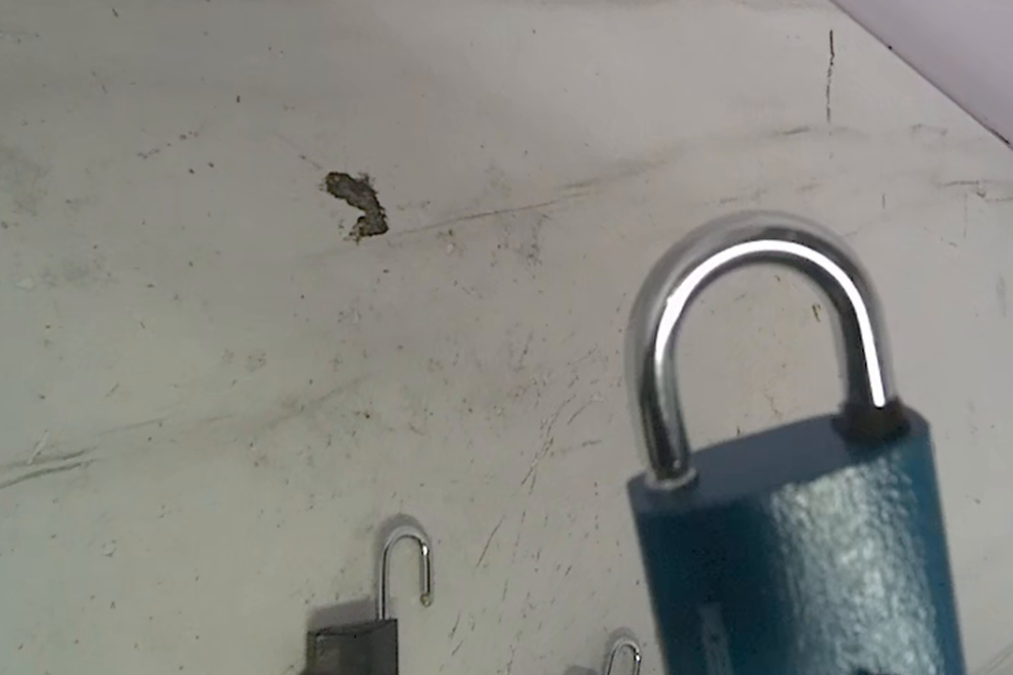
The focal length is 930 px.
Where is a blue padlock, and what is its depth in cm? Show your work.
Location: (789, 522)
Edge pixels: (634, 513), (932, 468)
Apparent span = √((932 - 634)² + (513 - 468)²) = 301 px
True span ≈ 3.5 cm
Distance from the camera = focal length · true span / apparent span = 930 · 3.5 / 301 = 10.8 cm
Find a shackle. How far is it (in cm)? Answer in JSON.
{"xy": [871, 403], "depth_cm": 10.7}
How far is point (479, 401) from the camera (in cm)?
39.8
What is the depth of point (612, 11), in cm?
51.3
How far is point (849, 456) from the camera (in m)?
0.108
